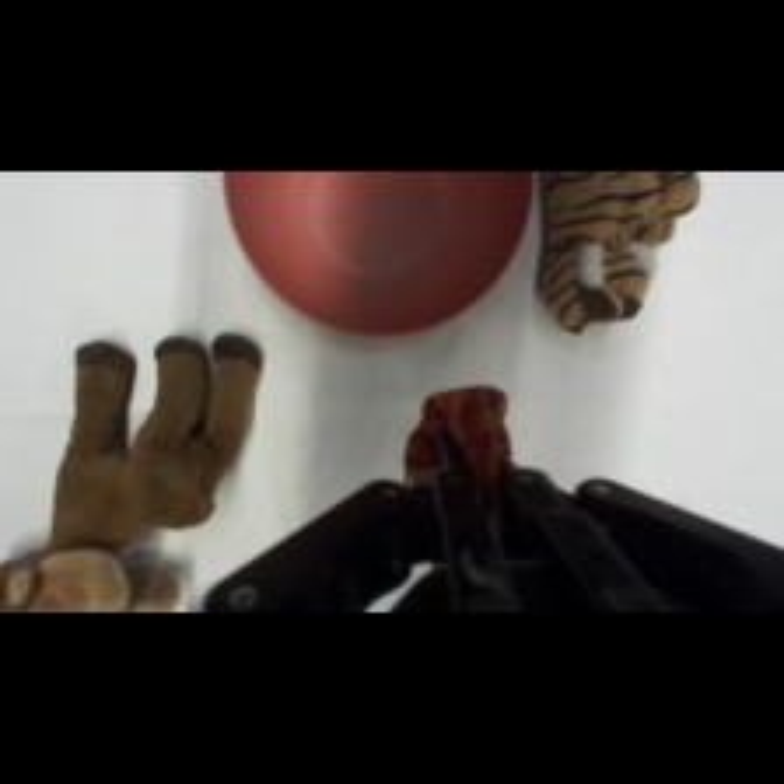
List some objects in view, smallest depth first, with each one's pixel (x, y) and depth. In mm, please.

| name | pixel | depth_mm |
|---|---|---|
| striped tiger plush toy | [603, 229] | 257 |
| brown plush toy | [110, 495] | 258 |
| red bowl | [358, 253] | 295 |

